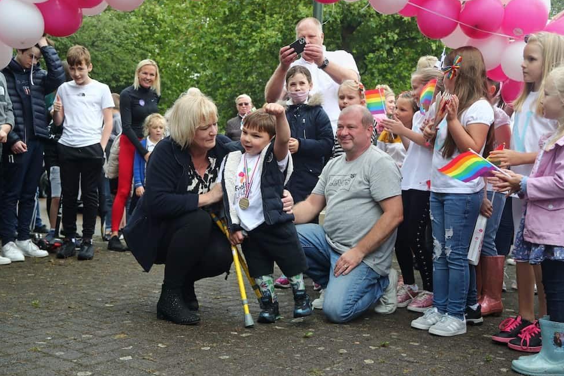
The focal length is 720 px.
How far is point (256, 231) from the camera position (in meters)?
5.09

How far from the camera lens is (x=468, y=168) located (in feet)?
14.4

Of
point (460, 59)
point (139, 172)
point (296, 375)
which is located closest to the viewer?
point (296, 375)

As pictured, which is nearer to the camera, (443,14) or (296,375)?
(296,375)

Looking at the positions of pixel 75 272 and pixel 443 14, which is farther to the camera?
pixel 75 272

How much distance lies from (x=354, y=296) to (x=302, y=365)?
1.23 meters

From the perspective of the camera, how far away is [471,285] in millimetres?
5338

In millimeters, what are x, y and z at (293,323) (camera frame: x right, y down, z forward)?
(81, 975, 5150)

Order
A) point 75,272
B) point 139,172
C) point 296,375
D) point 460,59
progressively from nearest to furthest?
point 296,375, point 460,59, point 75,272, point 139,172

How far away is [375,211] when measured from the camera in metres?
5.49

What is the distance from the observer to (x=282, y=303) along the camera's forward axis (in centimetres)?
586

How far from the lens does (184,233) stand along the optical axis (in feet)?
16.6

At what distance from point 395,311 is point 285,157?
1.61 m

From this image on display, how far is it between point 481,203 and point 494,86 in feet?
3.95

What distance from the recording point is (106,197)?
9.78 meters

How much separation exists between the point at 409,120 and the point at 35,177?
4090 mm

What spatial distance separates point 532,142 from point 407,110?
159 centimetres

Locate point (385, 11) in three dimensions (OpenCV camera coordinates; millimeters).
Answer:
(860, -1460, 5967)

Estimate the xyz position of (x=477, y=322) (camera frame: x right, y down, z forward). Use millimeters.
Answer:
(1441, 992, 5314)

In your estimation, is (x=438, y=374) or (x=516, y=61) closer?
(x=438, y=374)

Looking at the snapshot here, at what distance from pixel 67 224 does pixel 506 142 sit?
4.70 meters

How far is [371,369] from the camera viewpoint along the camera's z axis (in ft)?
13.5

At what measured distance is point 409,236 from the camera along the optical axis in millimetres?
5767
